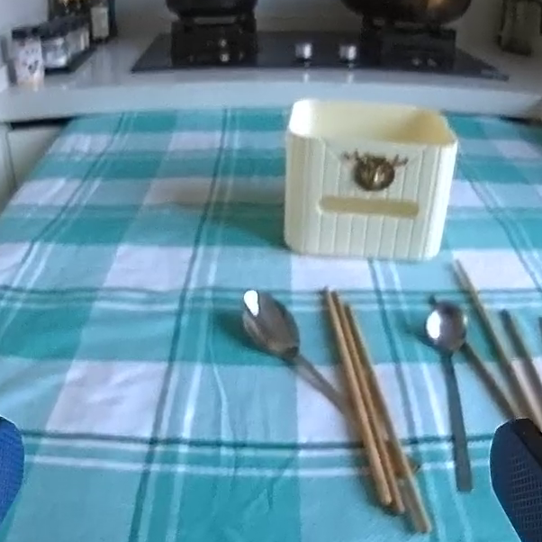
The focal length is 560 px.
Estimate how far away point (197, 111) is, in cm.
94.8
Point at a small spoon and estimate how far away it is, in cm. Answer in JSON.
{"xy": [447, 320], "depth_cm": 44.6}
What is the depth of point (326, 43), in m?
1.208
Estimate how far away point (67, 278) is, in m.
0.527
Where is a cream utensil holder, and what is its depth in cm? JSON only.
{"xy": [366, 169], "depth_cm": 50.4}
